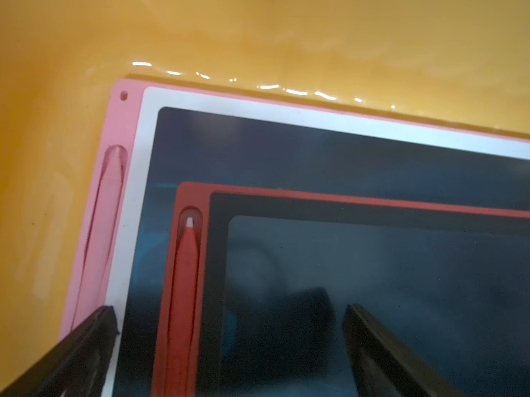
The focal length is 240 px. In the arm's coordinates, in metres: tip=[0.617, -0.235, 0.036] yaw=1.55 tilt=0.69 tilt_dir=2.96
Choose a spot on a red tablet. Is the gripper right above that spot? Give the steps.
Red tablet: at (381, 292)
Going straight down, the gripper lands at: (230, 313)
Gap right in the picture: about 0.072 m
Gap up in the picture: about 0.006 m
Picture right, in the arm's axes = (cos(yaw), sin(yaw)) = (cos(1.55), sin(1.55)) = (0.021, 1.000)
Picture up, in the arm's axes = (-sin(yaw), cos(yaw)) = (-1.000, 0.021)
Move = gap right * picture right + gap up * picture up = 0.072 * (0.021, 1.000) + 0.006 * (-1.000, 0.021) = (-0.004, 0.072) m
Goal = tip + move = (0.617, -0.235) + (-0.004, 0.072) = (0.613, -0.163) m
Length of the move = sqrt((-0.004)^2 + 0.072^2) = 0.072 m
Lined up (within 0.02 m)? 0.072 >= 0.02, so no
